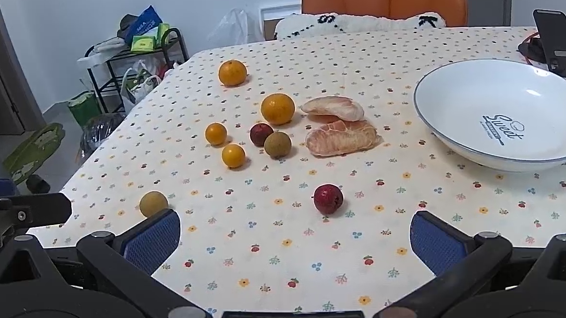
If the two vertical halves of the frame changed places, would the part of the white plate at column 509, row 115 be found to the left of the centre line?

yes

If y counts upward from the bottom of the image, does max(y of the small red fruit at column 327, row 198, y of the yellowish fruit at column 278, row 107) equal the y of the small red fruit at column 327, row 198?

no

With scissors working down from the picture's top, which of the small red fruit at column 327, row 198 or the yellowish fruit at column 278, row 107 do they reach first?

the yellowish fruit

